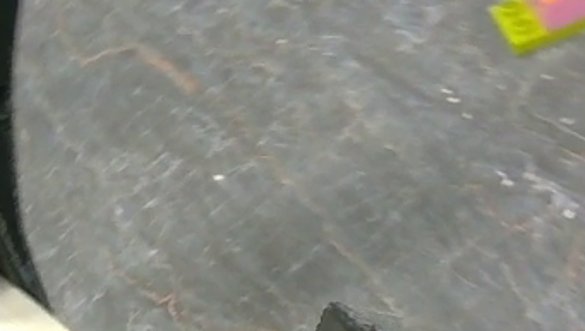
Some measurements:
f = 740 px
Prompt: 29 cm — is the spot at pixel (249, 117) closer than that to the camera? Return a boolean.
Response: False

Prompt: Estimate the distance between the camera and the spot at pixel (9, 304). Roughly is fine. Reply in plain English.
Response: The camera sees the spot at pixel (9, 304) at a depth of 19 cm.

Prompt: Estimate the distance between the camera and the spot at pixel (247, 309). Roughly is fine. Reply in plain English.
Response: The spot at pixel (247, 309) sits 38 cm from the camera.

Prompt: I need to know which is nearer the camera, the spot at pixel (196, 271) or the spot at pixel (35, 208). Reply in plain English.
Response: Looking at the spot at pixel (196, 271) and the spot at pixel (35, 208), the camera sits closer to the spot at pixel (196, 271).

Prompt: How far away from the viewer does the spot at pixel (108, 150) sit? Roughly is fine. Reply in plain English.
Response: In this image, the depth of the spot at pixel (108, 150) is roughly 48 cm.

